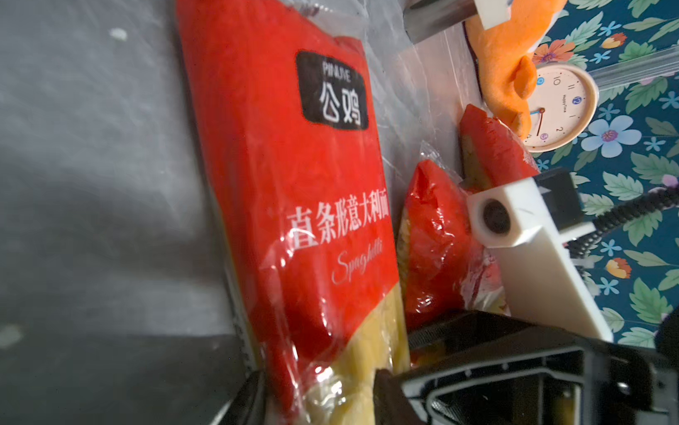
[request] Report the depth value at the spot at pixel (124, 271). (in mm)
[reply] 70 mm
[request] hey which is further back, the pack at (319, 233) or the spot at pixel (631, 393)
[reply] the spot at pixel (631, 393)
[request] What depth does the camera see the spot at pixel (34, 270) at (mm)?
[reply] 57 mm
